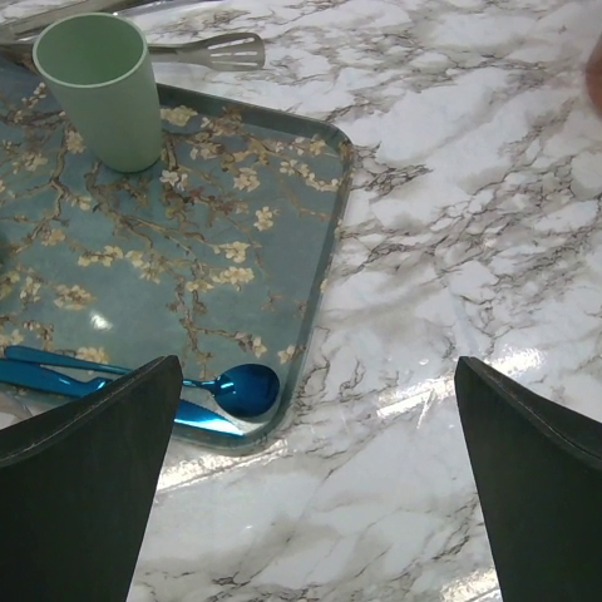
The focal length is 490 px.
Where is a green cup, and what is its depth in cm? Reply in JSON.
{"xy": [90, 57], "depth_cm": 37.9}
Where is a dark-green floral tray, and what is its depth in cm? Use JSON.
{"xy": [193, 257], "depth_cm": 40.8}
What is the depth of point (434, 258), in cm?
43.3
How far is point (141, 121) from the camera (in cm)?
38.5
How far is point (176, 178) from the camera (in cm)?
43.7
